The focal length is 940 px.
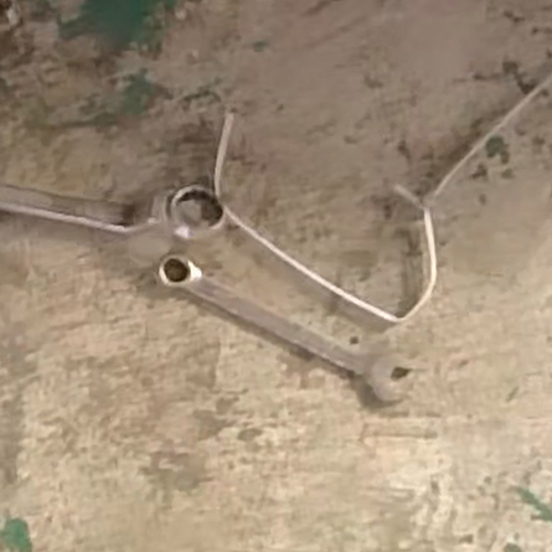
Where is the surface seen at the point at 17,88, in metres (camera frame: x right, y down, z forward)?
(-0.149, -0.108, 0.538)

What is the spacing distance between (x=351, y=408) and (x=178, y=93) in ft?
0.676

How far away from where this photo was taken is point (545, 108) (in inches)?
21.59

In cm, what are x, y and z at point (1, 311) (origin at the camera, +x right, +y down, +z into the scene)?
(-15.0, 2.0, 51.0)

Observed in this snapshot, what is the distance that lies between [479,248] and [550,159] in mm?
68

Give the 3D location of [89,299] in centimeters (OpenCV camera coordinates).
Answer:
(-10.2, 1.3, 51.5)

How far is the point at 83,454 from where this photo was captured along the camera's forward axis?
0.497 m

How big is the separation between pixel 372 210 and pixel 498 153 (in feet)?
0.266

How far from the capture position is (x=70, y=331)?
1.672ft

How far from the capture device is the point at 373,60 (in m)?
0.553

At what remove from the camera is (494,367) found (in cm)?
51.9

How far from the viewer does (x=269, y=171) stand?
1.758 ft

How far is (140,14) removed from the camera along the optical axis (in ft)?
1.814

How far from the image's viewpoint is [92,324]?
0.512 meters

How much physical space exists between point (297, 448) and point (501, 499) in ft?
0.370

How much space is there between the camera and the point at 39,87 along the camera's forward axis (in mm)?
539

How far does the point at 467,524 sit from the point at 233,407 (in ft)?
0.454

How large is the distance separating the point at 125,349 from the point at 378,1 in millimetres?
254
